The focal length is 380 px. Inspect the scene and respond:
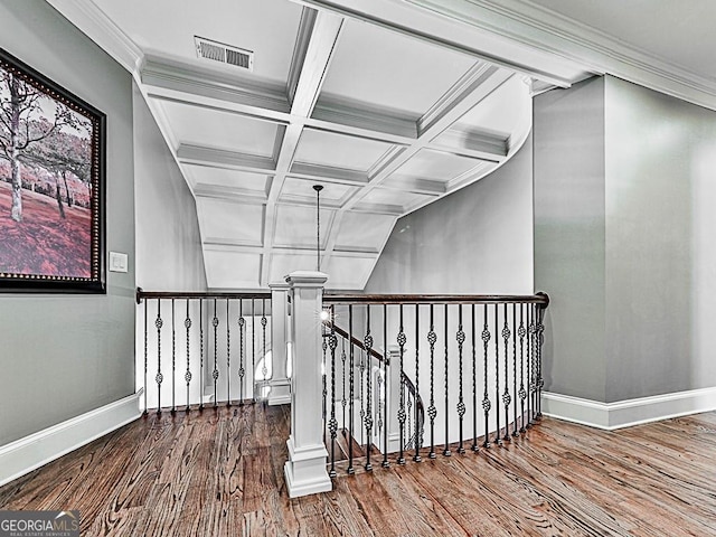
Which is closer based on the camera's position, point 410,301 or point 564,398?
point 410,301

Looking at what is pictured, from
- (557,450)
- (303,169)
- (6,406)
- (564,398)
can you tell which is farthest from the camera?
(303,169)

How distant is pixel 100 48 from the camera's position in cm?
242

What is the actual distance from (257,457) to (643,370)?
2.68 m

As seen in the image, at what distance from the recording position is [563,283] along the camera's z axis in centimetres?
277

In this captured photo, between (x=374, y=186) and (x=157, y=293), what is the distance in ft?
9.24

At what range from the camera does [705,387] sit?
2.95 meters

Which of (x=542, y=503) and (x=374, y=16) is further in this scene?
(x=374, y=16)

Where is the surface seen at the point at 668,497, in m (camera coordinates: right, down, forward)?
(1.40, 1.03, 1.70)

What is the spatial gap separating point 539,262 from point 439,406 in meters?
3.35

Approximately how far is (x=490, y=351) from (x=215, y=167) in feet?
12.3

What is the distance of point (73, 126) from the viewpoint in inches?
87.4

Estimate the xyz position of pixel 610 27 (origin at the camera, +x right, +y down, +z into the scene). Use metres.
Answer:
(1.59, -1.52, 2.38)

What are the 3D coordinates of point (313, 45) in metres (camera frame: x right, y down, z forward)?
(-0.26, -1.33, 2.25)

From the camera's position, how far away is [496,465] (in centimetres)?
201

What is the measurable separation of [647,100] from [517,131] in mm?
1069

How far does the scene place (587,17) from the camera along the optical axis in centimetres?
230

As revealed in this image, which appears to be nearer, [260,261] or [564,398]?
[564,398]

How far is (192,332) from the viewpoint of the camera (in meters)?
4.95

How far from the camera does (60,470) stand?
76.9 inches

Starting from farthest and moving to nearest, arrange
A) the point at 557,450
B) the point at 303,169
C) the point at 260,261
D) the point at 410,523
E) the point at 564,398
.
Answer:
the point at 260,261
the point at 303,169
the point at 564,398
the point at 557,450
the point at 410,523

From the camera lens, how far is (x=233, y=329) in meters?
6.95

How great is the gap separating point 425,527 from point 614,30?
303 cm
